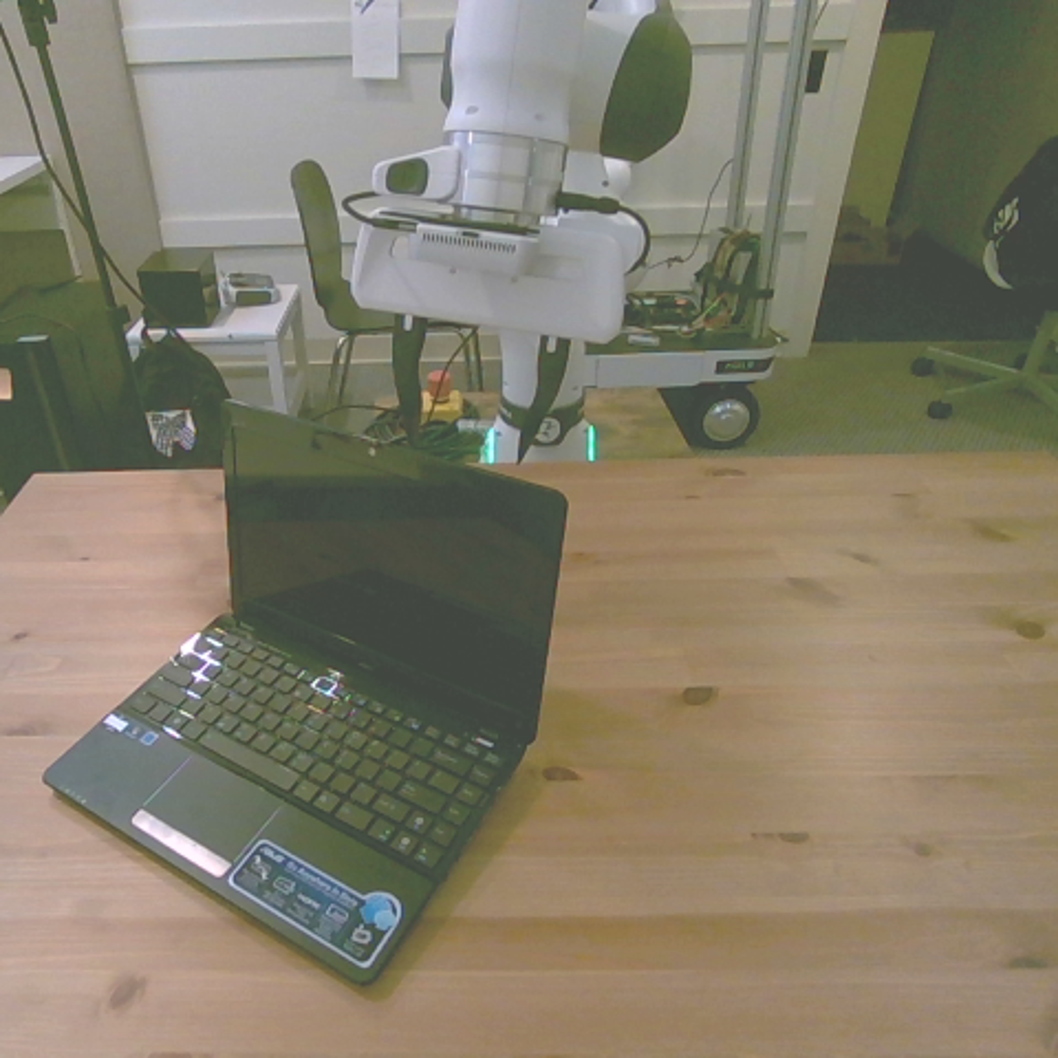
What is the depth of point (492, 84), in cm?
53.9
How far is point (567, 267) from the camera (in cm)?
58.2
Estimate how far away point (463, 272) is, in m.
0.602
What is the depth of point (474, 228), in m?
0.578
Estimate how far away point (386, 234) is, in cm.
61.0
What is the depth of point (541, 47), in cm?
52.6
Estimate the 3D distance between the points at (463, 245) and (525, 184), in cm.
6.3
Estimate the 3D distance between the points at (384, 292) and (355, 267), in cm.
2.7
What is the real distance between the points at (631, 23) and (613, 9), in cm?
10.6
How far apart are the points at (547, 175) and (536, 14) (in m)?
0.091
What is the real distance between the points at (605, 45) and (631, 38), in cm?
1.9
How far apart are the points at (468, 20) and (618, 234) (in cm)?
16.3
